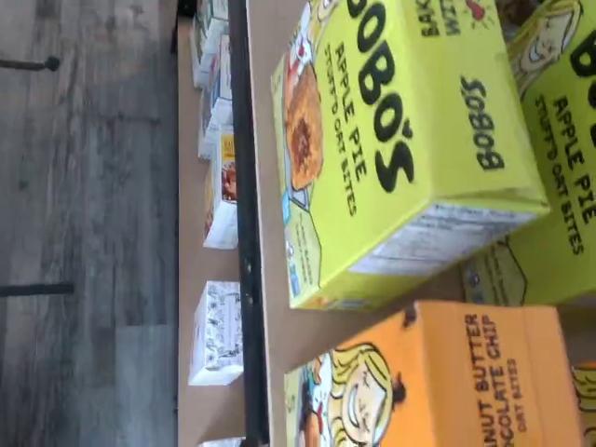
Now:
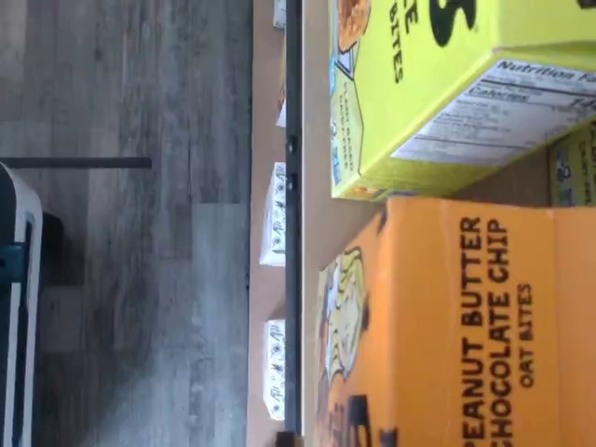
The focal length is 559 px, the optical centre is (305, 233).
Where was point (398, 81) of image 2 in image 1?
[352, 214]
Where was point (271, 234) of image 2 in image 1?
[203, 351]
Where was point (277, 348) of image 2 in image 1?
out of view
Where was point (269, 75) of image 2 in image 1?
[195, 201]
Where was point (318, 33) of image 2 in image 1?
[270, 174]
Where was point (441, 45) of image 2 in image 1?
[388, 191]
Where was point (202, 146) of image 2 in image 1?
[127, 269]
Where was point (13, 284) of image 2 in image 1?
out of view
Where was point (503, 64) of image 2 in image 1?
[436, 206]
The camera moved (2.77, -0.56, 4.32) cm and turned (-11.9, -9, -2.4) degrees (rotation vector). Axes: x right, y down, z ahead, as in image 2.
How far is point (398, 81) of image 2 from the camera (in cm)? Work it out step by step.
Match in image 1: (352, 214)
Lens distortion: small
Corrected for the turn = (352, 214) rotated by (11.9, 9, 2.4) degrees = (449, 97)
Parallax in x = 449 - 398 = 51 px
Pixels from centre = 449 - 305 = 144 px
Depth = (focal length * move right - pixels from centre * move ahead) / parallax = (559 * 2.77 - 144 * 4.32) / 51 = (1548.43 - 622.08) / 51 = 926.35 / 51 = 18.2 cm
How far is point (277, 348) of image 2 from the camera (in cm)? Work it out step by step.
Match in image 1: out of view, so can't triangulate
Estimated depth ≈ 70.8 cm
